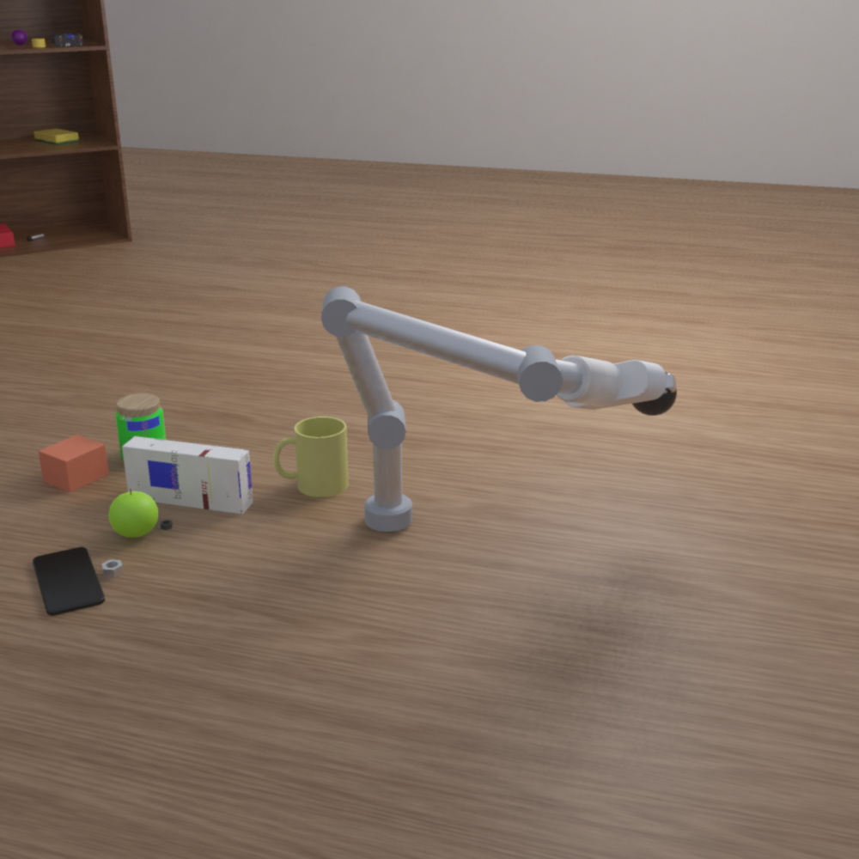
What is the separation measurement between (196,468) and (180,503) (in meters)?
0.073

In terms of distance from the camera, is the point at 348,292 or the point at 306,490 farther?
the point at 306,490

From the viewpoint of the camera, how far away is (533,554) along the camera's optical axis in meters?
1.561

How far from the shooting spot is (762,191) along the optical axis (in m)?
3.760

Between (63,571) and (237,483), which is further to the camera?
(237,483)

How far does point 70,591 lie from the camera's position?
146.2 cm

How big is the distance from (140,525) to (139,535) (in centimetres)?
2.3

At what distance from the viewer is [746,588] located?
1.478 m

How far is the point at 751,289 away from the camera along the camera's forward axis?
2.724 metres

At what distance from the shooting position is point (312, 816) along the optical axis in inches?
43.24

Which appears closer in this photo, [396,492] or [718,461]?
[396,492]

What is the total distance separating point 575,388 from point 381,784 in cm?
55.8

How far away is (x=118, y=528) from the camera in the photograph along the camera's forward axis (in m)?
1.580

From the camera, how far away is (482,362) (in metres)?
1.391

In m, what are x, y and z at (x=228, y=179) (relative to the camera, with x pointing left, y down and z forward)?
(0.729, -0.910, 3.971)

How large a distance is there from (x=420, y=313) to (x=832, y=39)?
201.7 centimetres

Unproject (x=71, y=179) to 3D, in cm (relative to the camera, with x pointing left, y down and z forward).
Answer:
(107.4, -74.9, 327.8)

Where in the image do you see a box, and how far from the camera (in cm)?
(189, 474), 166.8 cm
